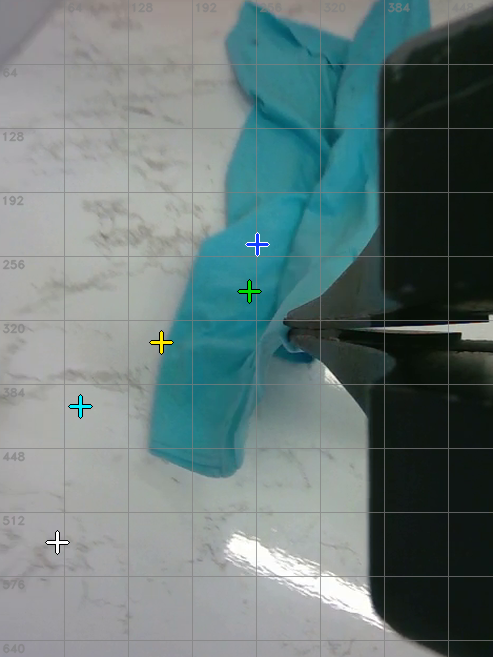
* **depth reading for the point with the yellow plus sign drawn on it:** 402 mm
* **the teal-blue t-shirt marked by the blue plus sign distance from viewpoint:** 393 mm
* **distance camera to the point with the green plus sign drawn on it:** 370 mm
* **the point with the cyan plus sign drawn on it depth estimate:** 379 mm
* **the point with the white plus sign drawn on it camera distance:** 337 mm
